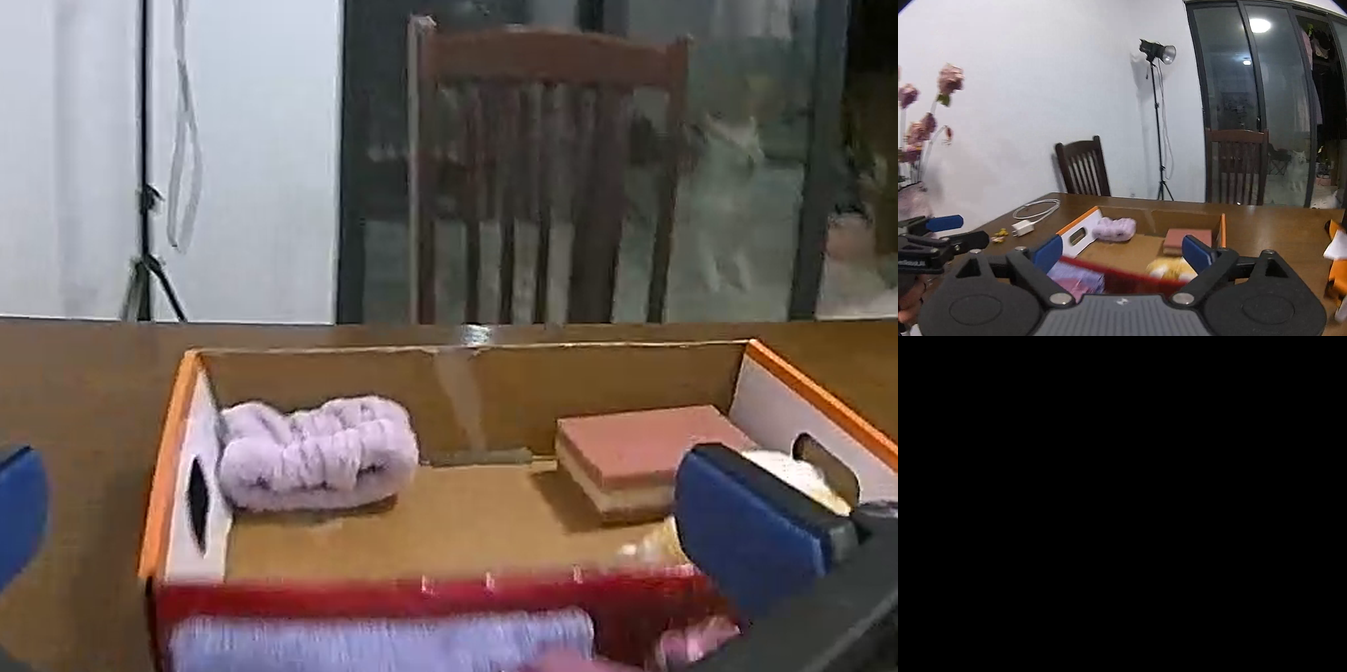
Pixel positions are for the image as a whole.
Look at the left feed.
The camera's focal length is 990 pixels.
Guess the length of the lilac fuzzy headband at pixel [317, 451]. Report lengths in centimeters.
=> I'd guess 9.9 centimeters.
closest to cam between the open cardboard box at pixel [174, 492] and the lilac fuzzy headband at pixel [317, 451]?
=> The open cardboard box is closer to the camera.
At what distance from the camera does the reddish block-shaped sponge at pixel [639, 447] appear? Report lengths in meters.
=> That's 0.500 meters.
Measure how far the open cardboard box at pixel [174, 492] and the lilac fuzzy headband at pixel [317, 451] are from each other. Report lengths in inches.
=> They're about 4.4 inches apart.
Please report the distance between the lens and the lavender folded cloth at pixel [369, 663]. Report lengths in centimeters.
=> 29.6 centimeters from the camera.
